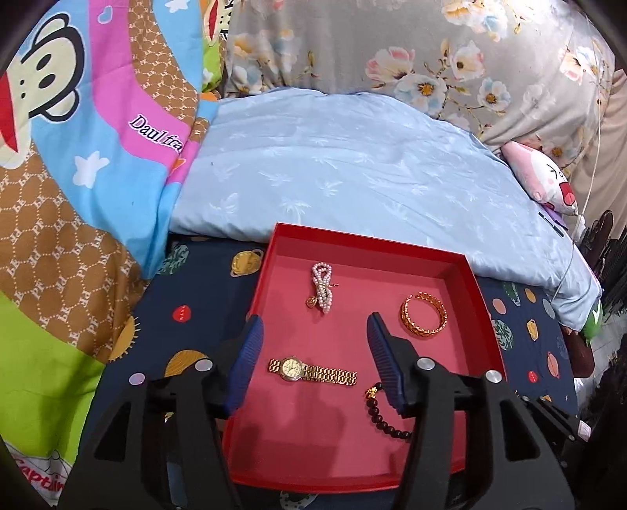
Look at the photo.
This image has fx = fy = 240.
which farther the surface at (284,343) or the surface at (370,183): The surface at (370,183).
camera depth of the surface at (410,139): 24.3 inches.
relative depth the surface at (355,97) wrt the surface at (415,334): 22.0 inches.
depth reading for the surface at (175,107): 13.2 inches.
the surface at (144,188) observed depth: 9.6 inches.
